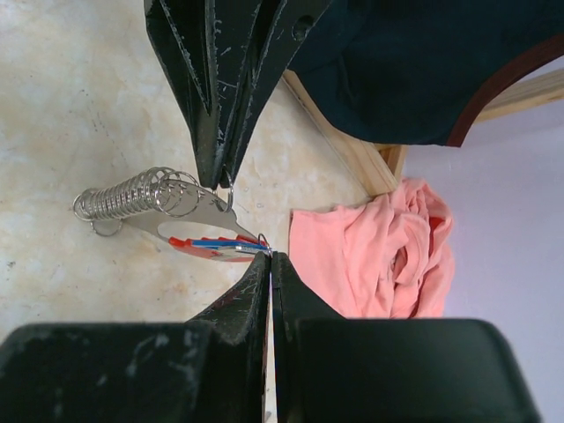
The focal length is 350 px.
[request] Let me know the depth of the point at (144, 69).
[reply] Its depth is about 31.1 cm.
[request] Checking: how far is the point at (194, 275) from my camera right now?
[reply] Around 31.7 cm.
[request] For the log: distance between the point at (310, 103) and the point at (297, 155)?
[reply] About 7.5 cm apart.
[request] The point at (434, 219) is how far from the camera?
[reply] Its depth is about 60.4 cm.
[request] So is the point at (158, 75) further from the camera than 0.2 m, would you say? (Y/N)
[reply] Y
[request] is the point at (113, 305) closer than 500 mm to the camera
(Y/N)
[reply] Y
